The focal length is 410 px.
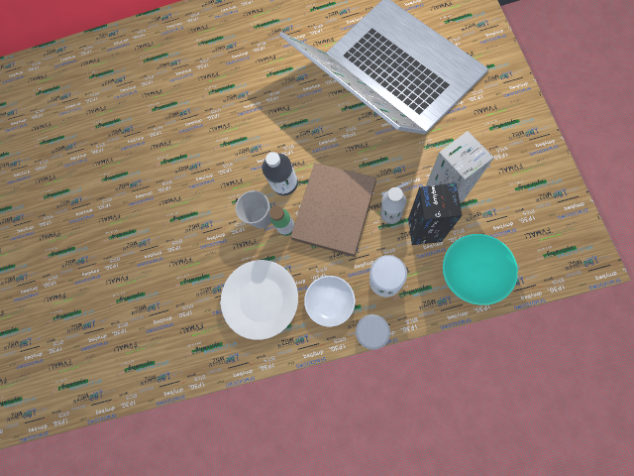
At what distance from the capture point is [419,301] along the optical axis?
90.3cm

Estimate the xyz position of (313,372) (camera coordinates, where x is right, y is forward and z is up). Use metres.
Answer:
(-0.014, 1.624, -0.536)

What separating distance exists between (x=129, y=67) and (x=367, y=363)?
130.3 centimetres

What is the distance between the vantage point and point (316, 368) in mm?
1626

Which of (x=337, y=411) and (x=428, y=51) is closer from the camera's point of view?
(x=428, y=51)

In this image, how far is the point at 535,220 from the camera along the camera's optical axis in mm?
919

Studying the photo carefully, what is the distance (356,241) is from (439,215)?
0.23 meters

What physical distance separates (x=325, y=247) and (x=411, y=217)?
0.20m

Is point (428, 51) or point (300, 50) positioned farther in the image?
point (428, 51)

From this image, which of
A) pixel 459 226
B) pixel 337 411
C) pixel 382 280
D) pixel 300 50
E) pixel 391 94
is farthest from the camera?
pixel 337 411

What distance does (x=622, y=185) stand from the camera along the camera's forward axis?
167.0cm

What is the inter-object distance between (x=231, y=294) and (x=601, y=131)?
1.73 metres

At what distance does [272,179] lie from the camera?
90.8 centimetres

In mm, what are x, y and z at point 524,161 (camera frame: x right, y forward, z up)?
(488, 956, 181)

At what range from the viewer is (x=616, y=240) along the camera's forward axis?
1620mm

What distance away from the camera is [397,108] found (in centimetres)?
101.3

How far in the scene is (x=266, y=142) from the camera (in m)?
1.04
